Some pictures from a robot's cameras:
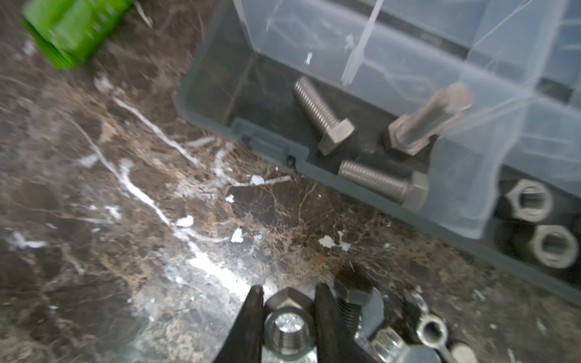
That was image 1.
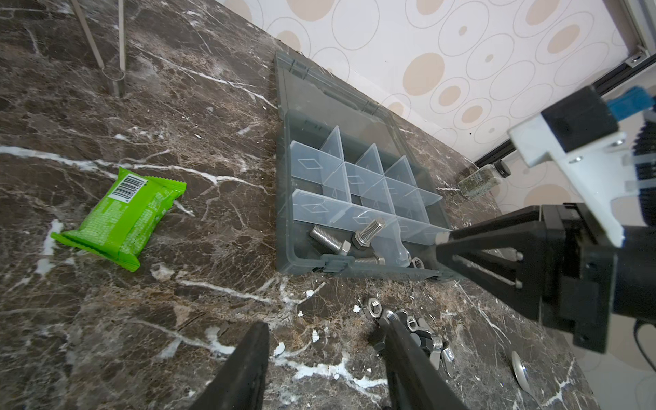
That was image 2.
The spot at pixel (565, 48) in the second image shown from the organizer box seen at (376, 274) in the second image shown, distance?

743 millimeters.

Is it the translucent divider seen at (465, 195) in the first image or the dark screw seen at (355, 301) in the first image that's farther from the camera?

The dark screw.

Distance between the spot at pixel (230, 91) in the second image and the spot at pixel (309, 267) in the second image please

270 millimeters.

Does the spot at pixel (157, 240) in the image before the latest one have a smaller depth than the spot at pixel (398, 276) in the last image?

Yes.

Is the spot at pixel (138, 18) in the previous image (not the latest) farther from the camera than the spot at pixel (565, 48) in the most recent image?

No.

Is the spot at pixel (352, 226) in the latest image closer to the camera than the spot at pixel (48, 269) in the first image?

No.

